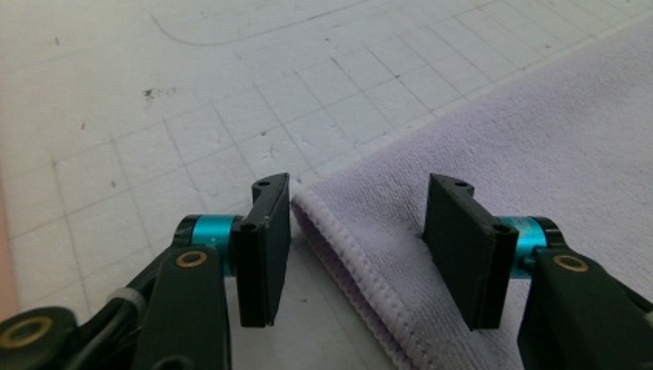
How far from the camera would you say the surface at <288, 150> is? Report lengths in cm.
Answer: About 12.6 centimeters
I'd like to know the distance between the surface at <624, 110> and the surface at <239, 255>. Report lengths in cm.
Answer: About 17.0 centimeters
what is distance of the surface at <624, 110> to the camera
Report lengths in cm.
Answer: About 14.2 centimeters
Depth reading at the surface at <168, 161>? Report lengths in cm.
Answer: About 12.0 centimeters
How far off is the surface at <411, 349> from whoever took this picture? Report lengths in cm.
Answer: About 7.7 centimeters
does the surface at <253, 213> exceed 4 centimeters in distance from the camera
Answer: Yep
At what distance from the camera does the surface at <239, 255> appear? Report lengths in cm.
Answer: About 6.9 centimeters
